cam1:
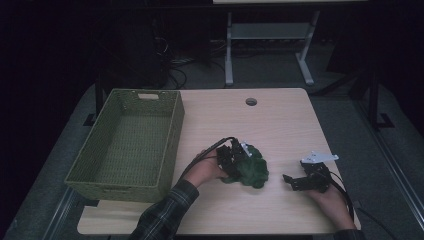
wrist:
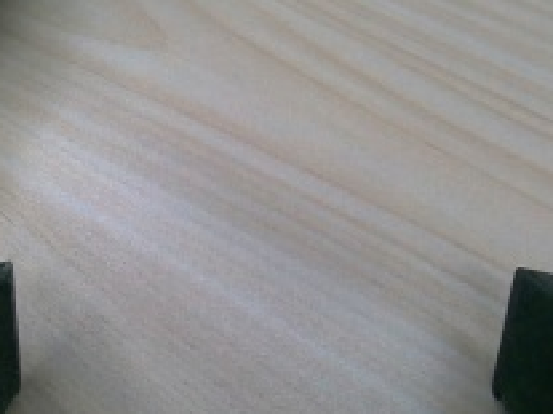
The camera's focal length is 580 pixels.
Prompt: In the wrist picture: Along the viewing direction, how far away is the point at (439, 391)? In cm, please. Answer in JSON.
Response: {"value_cm": 10.4}

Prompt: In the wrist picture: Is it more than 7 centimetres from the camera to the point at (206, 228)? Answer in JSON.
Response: {"value": true}

